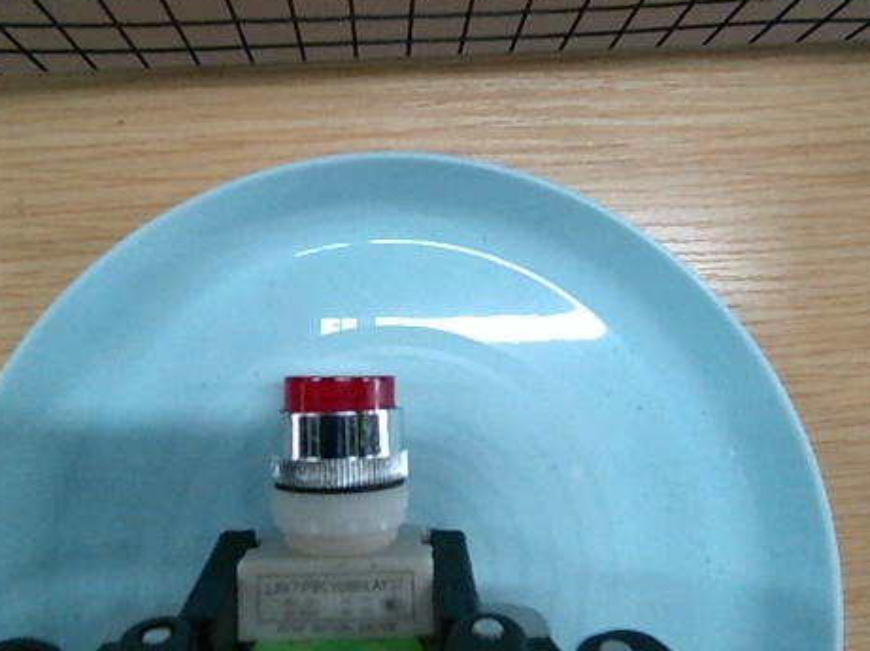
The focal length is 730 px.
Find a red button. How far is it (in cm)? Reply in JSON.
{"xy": [304, 393], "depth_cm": 14.7}
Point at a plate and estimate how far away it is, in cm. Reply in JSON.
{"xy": [602, 429], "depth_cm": 16.7}
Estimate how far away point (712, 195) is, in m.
0.181
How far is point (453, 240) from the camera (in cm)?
17.0
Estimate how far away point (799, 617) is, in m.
0.157
